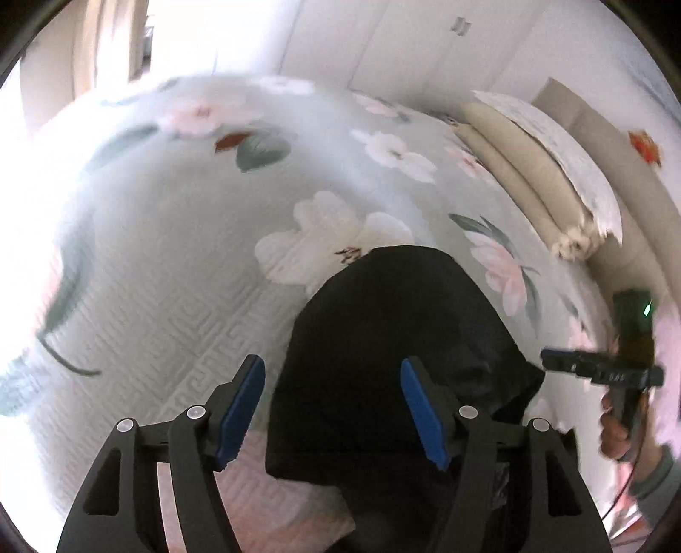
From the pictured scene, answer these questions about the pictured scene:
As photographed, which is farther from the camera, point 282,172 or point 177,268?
point 282,172

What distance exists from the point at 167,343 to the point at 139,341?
0.087 feet

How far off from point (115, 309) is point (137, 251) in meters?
0.065

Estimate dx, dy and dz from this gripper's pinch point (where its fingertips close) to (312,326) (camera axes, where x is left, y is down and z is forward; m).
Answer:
(0.017, -0.008, 0.061)

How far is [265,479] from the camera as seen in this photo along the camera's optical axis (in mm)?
152

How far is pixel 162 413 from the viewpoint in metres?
0.150

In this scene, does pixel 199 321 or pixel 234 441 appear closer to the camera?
pixel 234 441

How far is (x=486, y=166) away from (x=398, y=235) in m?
0.684

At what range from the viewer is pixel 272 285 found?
9.42 inches

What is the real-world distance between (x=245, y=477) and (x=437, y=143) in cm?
83.4

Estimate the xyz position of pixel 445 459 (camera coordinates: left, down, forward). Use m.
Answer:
(-0.032, 0.050, 0.061)

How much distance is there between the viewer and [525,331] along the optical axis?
1.106 ft

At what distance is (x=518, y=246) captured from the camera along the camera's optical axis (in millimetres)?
481

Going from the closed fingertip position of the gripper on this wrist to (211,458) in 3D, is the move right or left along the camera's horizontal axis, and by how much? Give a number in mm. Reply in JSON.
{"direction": "left", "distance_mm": 36}

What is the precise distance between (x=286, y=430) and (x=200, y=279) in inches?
5.96

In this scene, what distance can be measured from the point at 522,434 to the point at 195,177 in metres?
0.377

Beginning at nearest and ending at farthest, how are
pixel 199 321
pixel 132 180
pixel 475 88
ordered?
1. pixel 199 321
2. pixel 132 180
3. pixel 475 88

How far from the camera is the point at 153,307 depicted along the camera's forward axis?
7.40 inches

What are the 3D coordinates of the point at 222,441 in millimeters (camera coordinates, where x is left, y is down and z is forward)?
(34, 45, 64)

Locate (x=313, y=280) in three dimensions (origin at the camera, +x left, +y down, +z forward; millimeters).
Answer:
(21, -9, 257)

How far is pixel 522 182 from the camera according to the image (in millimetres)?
619

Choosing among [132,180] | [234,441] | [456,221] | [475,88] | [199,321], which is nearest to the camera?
[234,441]

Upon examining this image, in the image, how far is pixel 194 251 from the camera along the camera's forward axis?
0.229 metres

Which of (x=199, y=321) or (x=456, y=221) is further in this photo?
(x=456, y=221)

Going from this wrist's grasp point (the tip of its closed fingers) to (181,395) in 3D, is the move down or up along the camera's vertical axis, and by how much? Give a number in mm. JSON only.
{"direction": "down", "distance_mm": 45}

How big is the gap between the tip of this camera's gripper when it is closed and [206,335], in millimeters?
124

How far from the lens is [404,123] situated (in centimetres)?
63.8
